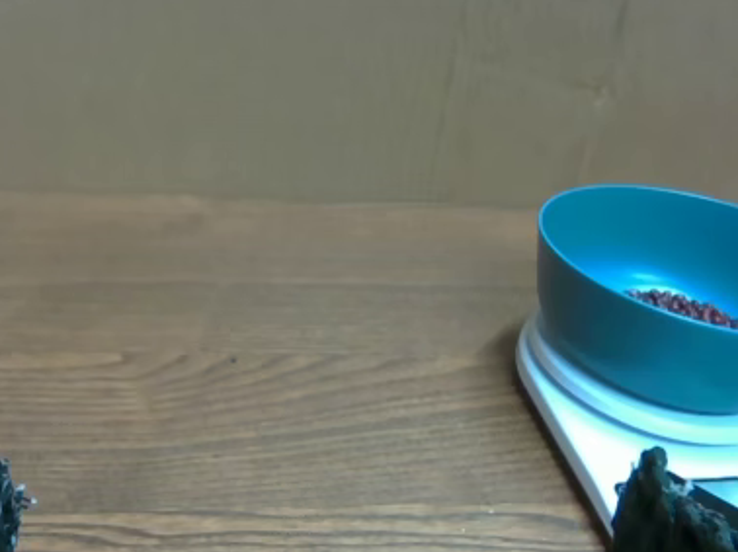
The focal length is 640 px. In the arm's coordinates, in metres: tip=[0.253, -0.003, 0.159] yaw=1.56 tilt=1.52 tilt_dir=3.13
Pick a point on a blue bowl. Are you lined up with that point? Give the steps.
Blue bowl: at (643, 238)
Spot straight below the gripper: below the image
Offset right in the image ≈ 0.217 m
Offset up in the image ≈ 0.311 m
Image right, in the arm's axes = (cos(yaw), sin(yaw)) = (cos(1.56), sin(1.56)) = (0.011, 1.000)
Image up, in the arm's axes = (-sin(yaw), cos(yaw)) = (-1.000, 0.011)
Move = offset right × image right + offset up × image up = 0.217 × (0.011, 1.000) + 0.311 × (-1.000, 0.011) = (-0.309, 0.220) m
New position = tip + move = (0.253, -0.003) + (-0.309, 0.220) = (-0.056, 0.217) m
Distance to move = √((-0.309)² + 0.220²) = 0.379 m
Lined up (within 0.02 m)? 0.379 ≥ 0.02, so no
